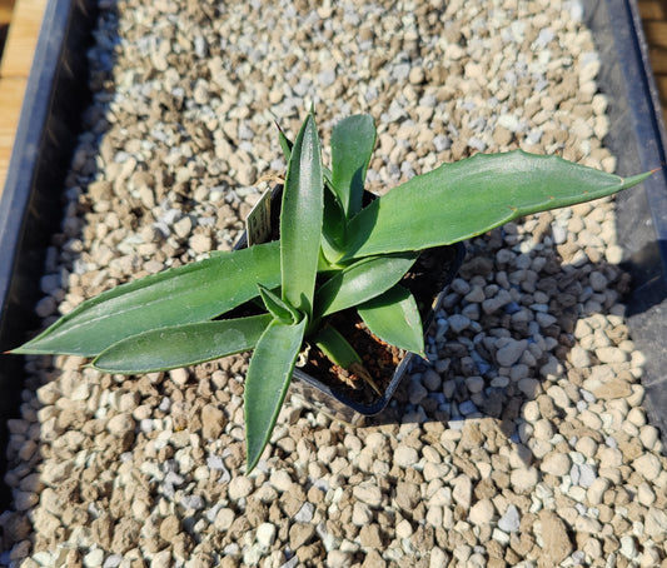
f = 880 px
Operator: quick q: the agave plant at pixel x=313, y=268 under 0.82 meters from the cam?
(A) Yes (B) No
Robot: A
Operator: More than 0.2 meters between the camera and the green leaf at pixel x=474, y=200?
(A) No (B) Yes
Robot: B
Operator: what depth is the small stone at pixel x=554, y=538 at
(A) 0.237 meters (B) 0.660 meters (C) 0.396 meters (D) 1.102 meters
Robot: C
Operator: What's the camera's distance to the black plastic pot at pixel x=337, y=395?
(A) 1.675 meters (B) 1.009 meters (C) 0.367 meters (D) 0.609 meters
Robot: C
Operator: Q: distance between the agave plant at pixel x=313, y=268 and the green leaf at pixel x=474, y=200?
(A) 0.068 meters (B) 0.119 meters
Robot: A
